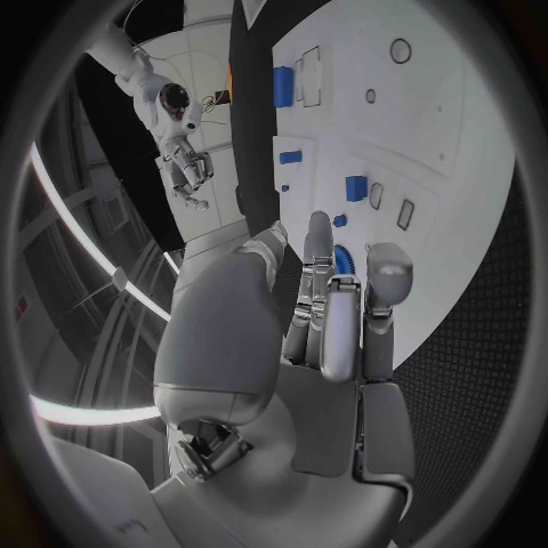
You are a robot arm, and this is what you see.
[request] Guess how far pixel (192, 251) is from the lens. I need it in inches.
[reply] 98.5 inches.
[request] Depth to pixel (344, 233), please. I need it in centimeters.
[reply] 20.7 centimeters.
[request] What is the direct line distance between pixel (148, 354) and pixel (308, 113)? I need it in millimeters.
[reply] 4112 millimeters.
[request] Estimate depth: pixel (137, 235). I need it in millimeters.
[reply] 2876 millimeters.
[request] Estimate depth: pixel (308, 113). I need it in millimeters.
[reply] 188 millimeters.
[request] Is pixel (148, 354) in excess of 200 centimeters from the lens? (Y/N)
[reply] Y.
